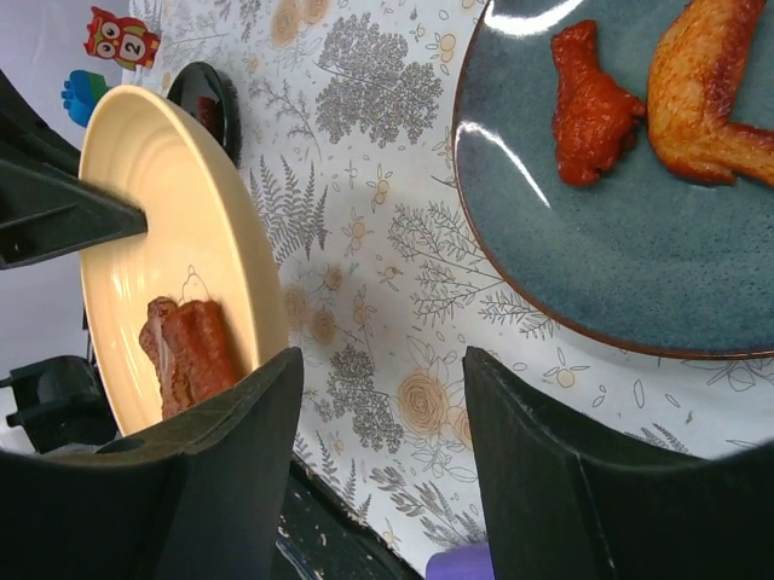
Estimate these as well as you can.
[request] Which half of the frame is the better place to drop a tool that must not touch the part of the tan plate near column 202, row 248, left or right?
[reply] Right
[request] Compared with the spot now at the image centre, does the tan plate near column 202, row 248 slip out of the picture earlier or later when the camera turns left?
[reply] Later
